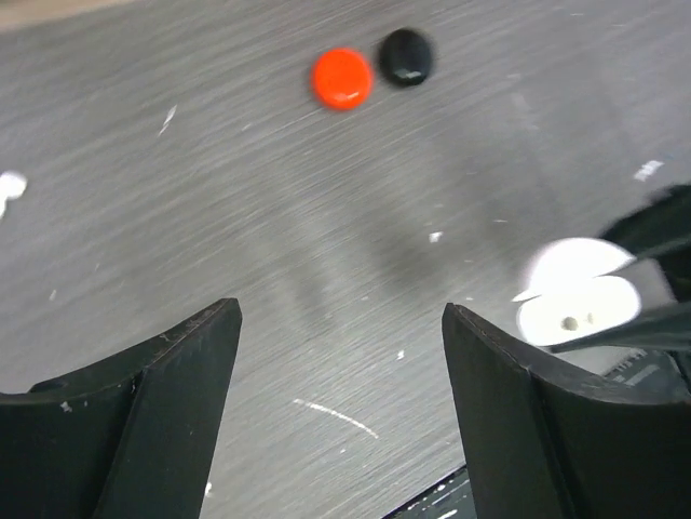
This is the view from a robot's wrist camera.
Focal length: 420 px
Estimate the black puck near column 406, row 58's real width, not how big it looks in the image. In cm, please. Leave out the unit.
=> 4.6
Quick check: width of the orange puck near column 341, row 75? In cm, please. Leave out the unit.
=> 5.0
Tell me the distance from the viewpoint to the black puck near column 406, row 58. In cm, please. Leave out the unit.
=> 35.4
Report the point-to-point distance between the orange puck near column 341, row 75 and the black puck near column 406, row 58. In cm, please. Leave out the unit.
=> 5.9
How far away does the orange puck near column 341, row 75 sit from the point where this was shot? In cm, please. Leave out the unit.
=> 34.1
